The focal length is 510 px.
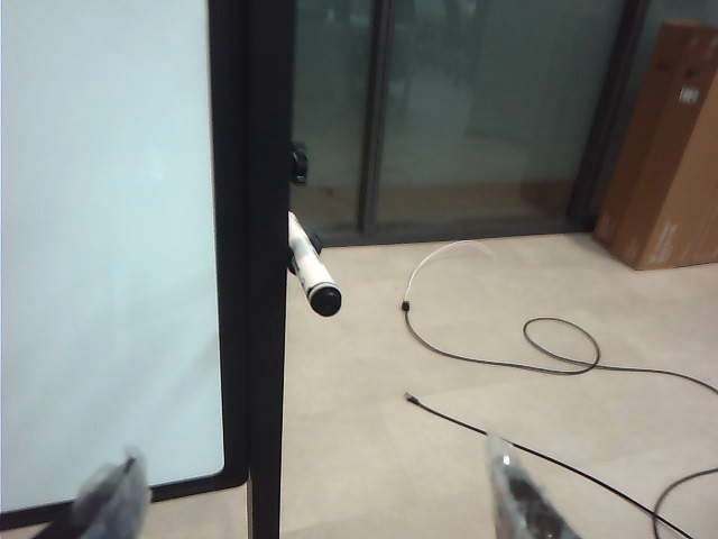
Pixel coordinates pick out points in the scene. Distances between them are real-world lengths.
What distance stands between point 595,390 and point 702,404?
310mm

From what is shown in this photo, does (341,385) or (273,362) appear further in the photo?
(341,385)

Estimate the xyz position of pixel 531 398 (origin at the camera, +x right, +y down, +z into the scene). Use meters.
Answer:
(0.462, 0.363, 1.427)

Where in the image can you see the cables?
(542, 347)

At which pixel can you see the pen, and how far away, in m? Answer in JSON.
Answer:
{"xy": [310, 267], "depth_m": 0.251}

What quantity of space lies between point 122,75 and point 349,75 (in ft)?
5.511

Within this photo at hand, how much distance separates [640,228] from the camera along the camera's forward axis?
2158 mm

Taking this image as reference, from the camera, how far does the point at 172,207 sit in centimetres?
25.4

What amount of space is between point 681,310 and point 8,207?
2206mm

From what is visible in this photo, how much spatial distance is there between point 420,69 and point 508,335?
0.994 m

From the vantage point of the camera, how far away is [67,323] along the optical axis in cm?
26.5

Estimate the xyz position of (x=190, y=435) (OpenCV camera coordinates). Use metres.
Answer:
(-0.111, 0.106, 0.324)

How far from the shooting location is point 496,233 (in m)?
2.337

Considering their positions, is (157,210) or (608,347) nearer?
(157,210)

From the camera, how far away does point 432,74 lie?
6.149 feet

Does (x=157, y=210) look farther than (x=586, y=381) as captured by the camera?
No

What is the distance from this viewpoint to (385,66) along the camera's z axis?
1.785 metres

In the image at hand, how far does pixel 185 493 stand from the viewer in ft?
1.111

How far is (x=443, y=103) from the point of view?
194.6 centimetres
